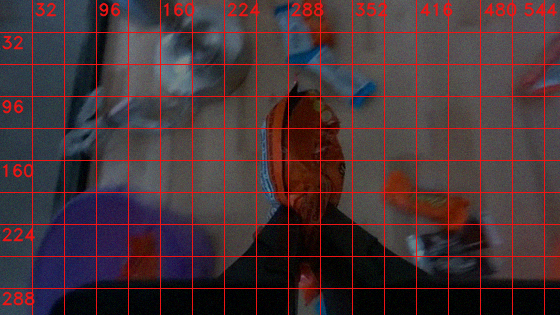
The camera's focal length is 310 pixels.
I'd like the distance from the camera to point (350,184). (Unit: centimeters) 33.0
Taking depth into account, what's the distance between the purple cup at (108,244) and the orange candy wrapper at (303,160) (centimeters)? 33.1
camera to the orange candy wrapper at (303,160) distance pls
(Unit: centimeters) 10.2
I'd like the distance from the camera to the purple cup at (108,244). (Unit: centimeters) 34.3
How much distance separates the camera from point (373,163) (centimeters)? 32.9
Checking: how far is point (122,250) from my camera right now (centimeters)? 36.0
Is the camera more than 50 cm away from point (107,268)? No.
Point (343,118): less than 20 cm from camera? No.
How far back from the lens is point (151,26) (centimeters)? 33.3
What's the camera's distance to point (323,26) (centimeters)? 36.5
